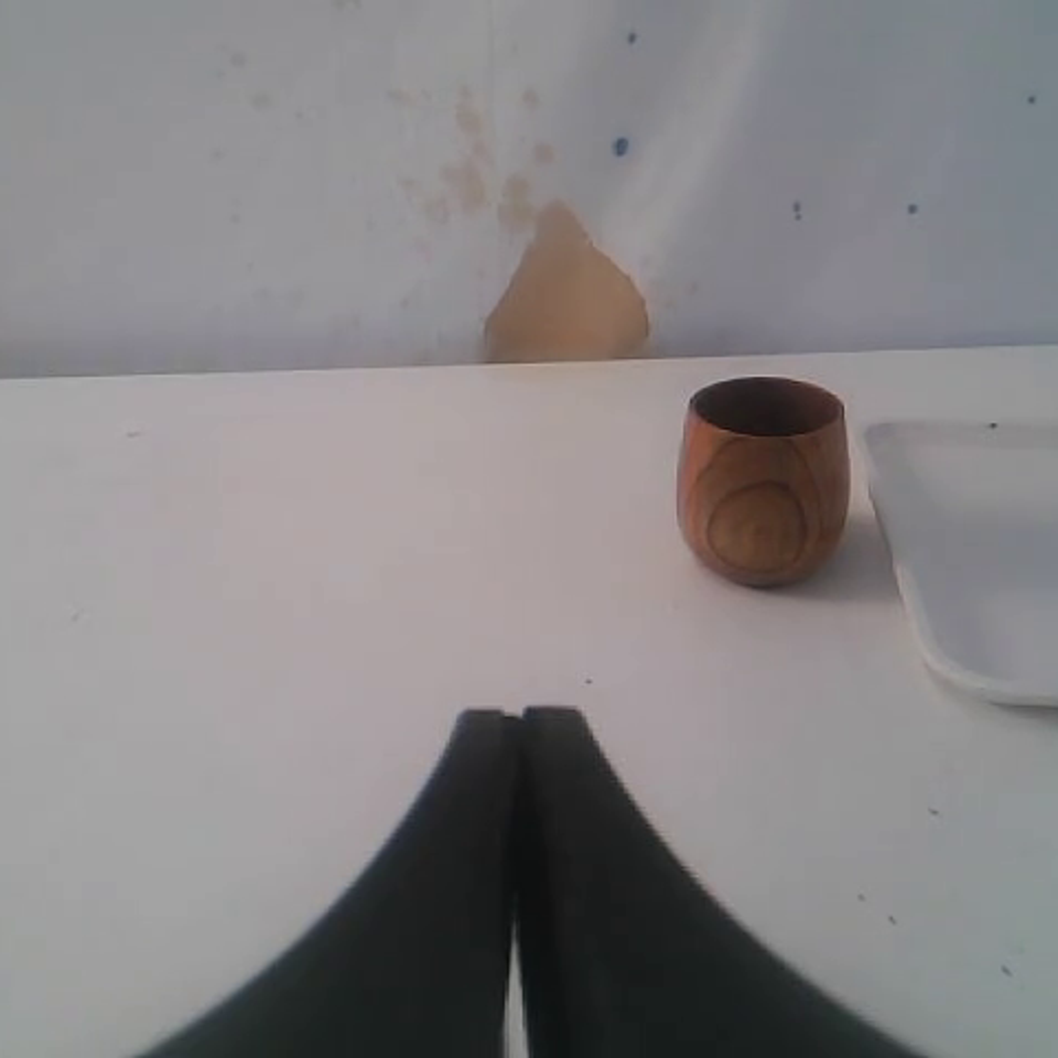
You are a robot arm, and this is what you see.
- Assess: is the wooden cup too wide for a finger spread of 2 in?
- Yes.
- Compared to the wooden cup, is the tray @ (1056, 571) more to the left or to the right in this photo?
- Right.
